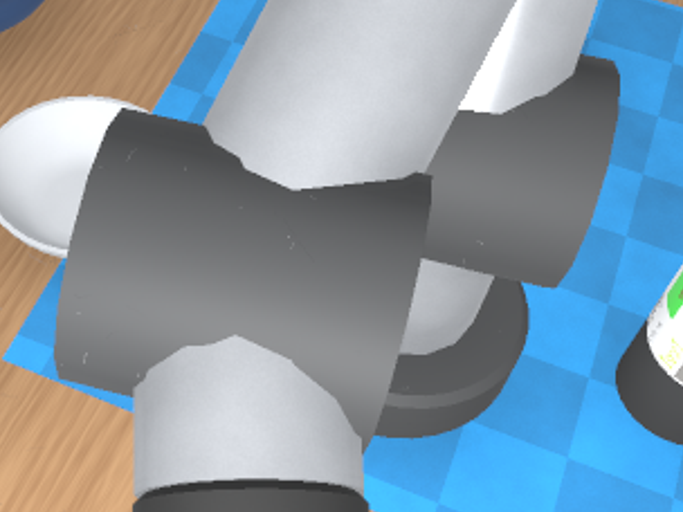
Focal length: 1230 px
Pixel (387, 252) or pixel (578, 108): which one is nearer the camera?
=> pixel (387, 252)
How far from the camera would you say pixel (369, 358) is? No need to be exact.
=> ~36 centimeters
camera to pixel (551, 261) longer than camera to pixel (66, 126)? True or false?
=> false
